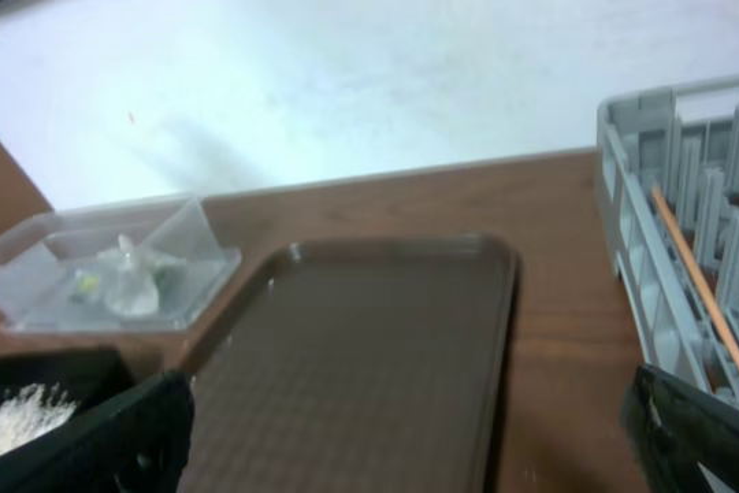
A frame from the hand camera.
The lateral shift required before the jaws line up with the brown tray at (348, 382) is 4.5 centimetres to the left.
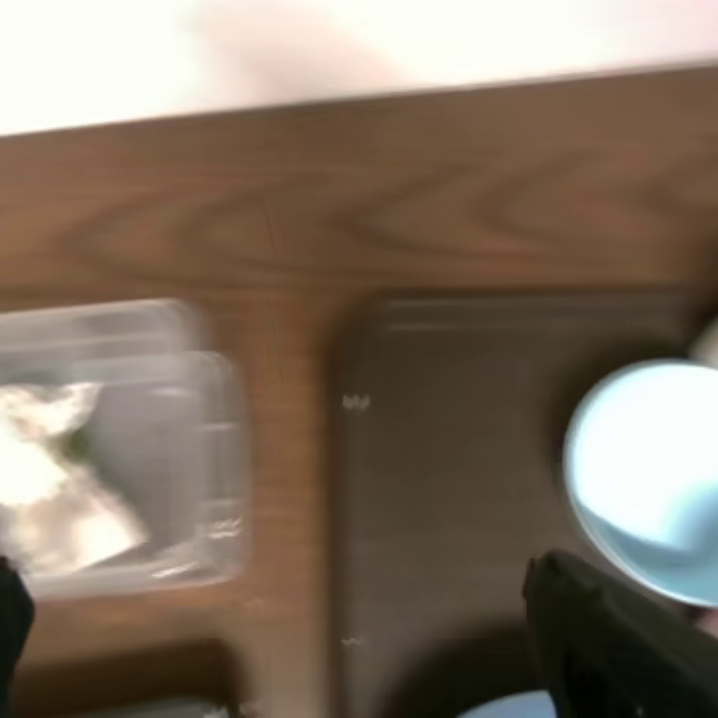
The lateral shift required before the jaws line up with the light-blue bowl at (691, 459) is 23.1 centimetres to the right.
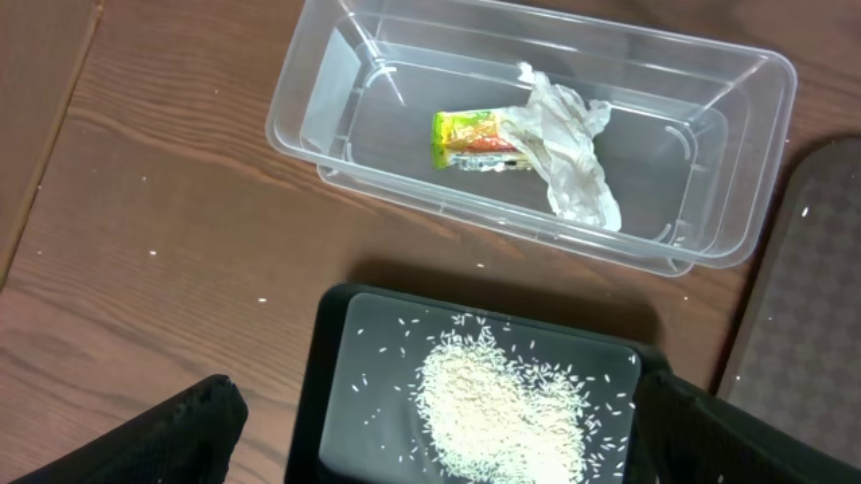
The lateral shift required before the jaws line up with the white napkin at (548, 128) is 8.4 centimetres to the right.
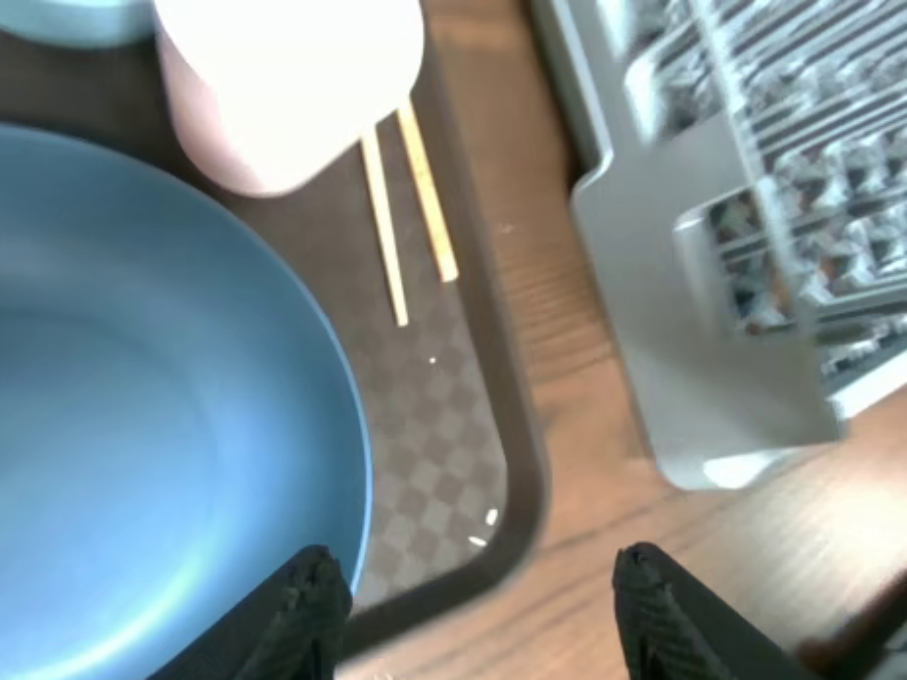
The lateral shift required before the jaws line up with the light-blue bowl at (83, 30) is 13.6 centimetres to the left.
